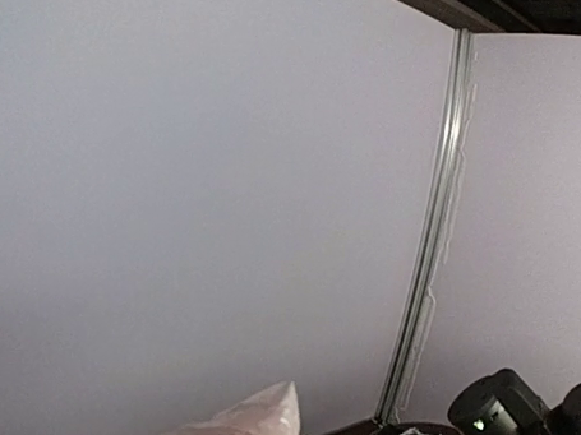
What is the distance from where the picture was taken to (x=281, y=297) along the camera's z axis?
0.74 metres

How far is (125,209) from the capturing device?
563mm

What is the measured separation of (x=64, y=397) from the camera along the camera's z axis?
0.57 meters

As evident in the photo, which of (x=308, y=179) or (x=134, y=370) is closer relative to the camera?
(x=134, y=370)

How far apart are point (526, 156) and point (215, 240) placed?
0.58 metres

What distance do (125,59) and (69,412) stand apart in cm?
54.1

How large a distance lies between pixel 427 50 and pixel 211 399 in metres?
0.79

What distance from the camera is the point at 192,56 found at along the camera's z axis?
55.9 centimetres

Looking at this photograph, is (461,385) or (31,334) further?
(461,385)

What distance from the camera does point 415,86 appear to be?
795mm

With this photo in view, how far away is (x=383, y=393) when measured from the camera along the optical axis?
98.8 cm

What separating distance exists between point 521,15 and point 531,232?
3480 mm

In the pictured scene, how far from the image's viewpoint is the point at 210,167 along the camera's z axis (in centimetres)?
61.6

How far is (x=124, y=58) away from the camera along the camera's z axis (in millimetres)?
510

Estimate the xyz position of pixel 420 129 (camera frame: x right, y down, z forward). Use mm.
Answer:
(263, -179, 832)

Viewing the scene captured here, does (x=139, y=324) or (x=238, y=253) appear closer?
(x=139, y=324)

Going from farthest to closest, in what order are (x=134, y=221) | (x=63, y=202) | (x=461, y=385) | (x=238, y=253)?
(x=461, y=385) > (x=238, y=253) > (x=134, y=221) > (x=63, y=202)

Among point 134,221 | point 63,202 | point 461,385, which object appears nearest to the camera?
point 63,202

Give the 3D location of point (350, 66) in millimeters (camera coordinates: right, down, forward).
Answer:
(103, -258, 703)

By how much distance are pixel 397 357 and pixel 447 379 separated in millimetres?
139

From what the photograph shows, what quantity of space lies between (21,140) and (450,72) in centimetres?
80.4

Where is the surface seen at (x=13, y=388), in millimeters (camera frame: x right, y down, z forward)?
(-417, 254, 518)

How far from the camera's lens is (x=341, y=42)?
2.239ft
